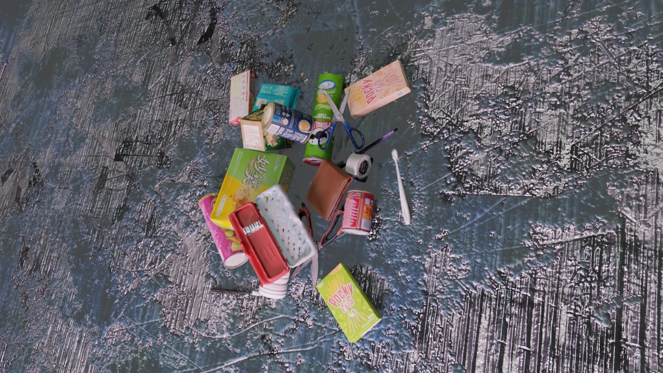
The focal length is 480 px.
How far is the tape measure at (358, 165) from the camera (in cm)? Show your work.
Edges: (365, 153), (355, 179)
Physical span parallel to the image plane ~ 6.5 cm
Span in pixels = sqrt((365 - 355)**2 + (179 - 153)**2) = 28 px
Depth = focal length * physical span / span in pixels = 480 * 6.5 / 28 = 111.4 cm
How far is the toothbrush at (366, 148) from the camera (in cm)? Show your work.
Edges: (338, 166), (398, 129)
Physical span parallel to the image plane ~ 16.9 cm
Span in pixels = sqrt((398 - 338)**2 + (166 - 129)**2) = 70 px
Depth = focal length * physical span / span in pixels = 480 * 16.9 / 70 = 115.9 cm
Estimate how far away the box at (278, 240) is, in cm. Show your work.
Edges: (257, 196), (299, 266)
Physical span parallel to the image plane ~ 19.0 cm
Span in pixels = sqrt((299 - 257)**2 + (266 - 196)**2) = 82 px
Depth = focal length * physical span / span in pixels = 480 * 19.0 / 82 = 111.2 cm
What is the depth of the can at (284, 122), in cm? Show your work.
Edges: (262, 115), (311, 131)
Physical span parallel to the image plane ~ 12.5 cm
Span in pixels = sqrt((311 - 262)**2 + (131 - 115)**2) = 52 px
Depth = focal length * physical span / span in pixels = 480 * 12.5 / 52 = 115.4 cm
